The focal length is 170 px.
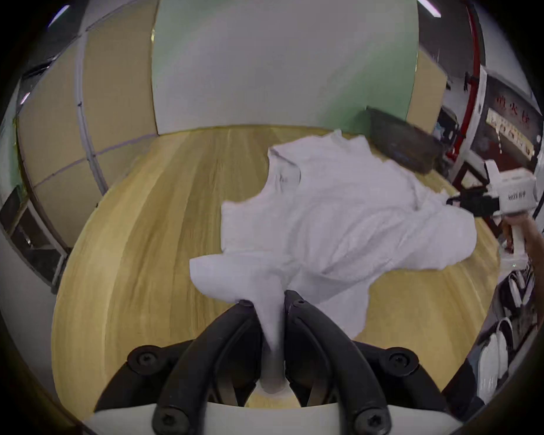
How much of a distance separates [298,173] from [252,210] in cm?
13.1

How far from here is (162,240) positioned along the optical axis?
0.607 feet

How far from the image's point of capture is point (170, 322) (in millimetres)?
120

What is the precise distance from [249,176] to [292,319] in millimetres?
262

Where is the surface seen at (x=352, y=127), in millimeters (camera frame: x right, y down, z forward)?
(348, -395, 607)

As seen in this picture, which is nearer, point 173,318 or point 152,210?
point 173,318

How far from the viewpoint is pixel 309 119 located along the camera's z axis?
56.8cm

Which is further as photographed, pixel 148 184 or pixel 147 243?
pixel 148 184

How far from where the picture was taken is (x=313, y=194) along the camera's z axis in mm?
263

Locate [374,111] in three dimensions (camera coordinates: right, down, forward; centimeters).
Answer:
(37.7, -39.5, 46.4)

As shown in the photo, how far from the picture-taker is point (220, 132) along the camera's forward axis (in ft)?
1.666

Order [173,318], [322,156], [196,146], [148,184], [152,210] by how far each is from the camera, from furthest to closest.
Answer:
[196,146] → [322,156] → [148,184] → [152,210] → [173,318]

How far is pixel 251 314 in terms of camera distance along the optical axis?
0.080 meters

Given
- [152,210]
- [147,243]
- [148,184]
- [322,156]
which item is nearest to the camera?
[147,243]

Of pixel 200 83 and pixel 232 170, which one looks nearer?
pixel 232 170

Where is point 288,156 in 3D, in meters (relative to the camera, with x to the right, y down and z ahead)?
(0.037, -0.135, 0.351)

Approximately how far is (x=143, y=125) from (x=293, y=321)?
0.734 m

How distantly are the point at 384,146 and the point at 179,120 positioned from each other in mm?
738

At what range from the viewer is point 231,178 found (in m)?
0.287

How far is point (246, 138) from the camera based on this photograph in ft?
1.502

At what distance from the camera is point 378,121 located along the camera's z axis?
0.457m

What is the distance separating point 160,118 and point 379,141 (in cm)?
80.3

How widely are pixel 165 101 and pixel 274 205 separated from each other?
566 millimetres
